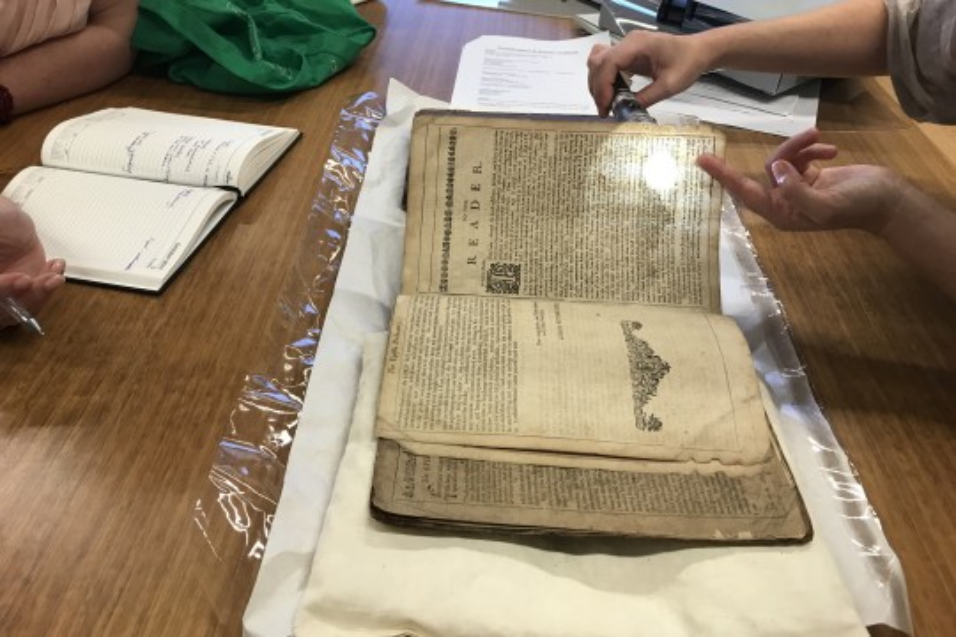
[request] Find the depth of the open book left page located at (167,147). Measure in inches. Roughly is fine. Leave out the unit.
[reply] 38
[request] Give me the range from the camera to the open antique book located at (570,342). Measure in inches. Roughly is fine. Leave out the unit.
[reply] 29
[request] Quick one: depth of the clear plastic sheeting located at (289,374)? Measure in inches. Roughly is fine. Leave out the unit.
[reply] 30
[request] distance the open book left page located at (167,147) and the yellowed paper located at (572,379)
Measure in inches. Roughly is fine. Leave out the unit.
[reply] 20
[request] More than 40 inches between the camera and the open book right page located at (562,211)?
[reply] no
[request] Which is closest to the camera between point (599,271) and the aged book page located at (585,494)?
[reply] aged book page located at (585,494)
[request] 10 inches — is the yellowed paper located at (572,379) closer than that to the camera?
[reply] no
[request] distance the aged book page located at (585,494) and the open book right page located at (562,211)
Measure in inches. Roughly is fine. Leave out the unit.
[reply] 10
